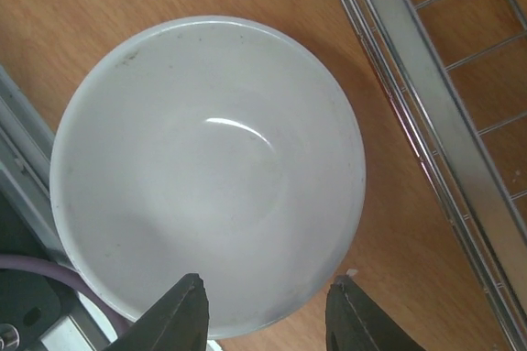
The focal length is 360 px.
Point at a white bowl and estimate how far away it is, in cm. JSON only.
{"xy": [207, 158], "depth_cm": 17.7}
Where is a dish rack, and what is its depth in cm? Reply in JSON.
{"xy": [474, 95], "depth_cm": 17.5}
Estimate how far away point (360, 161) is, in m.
0.132
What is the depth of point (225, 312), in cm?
13.5
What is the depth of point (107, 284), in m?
0.133
